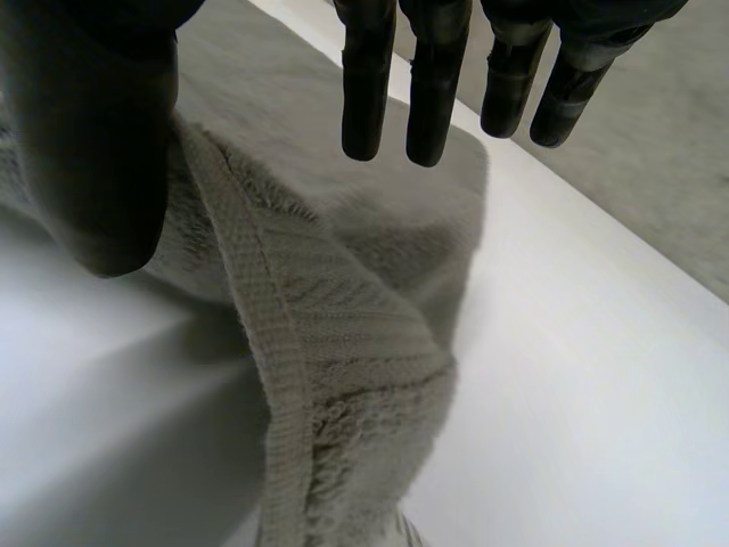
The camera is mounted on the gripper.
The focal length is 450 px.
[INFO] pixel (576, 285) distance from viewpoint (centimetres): 37.1
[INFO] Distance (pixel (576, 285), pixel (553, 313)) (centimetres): 7.0
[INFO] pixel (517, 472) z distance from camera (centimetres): 20.7
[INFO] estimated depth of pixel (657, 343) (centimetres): 36.3
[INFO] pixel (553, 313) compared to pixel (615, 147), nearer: pixel (553, 313)
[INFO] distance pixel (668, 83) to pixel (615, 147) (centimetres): 8.5
